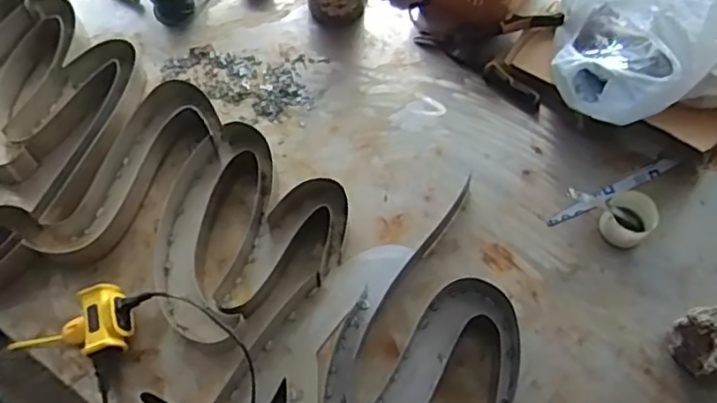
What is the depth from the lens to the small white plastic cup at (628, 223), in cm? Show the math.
Edge pixels: (598, 219), (659, 219)
Physical span parallel to the image plane: about 8.7 cm
Apparent span = 659 - 598 = 61 px
Focal length: about 640 px
Depth = focal length * physical span / apparent span = 640 * 8.7 / 61 = 91.3 cm
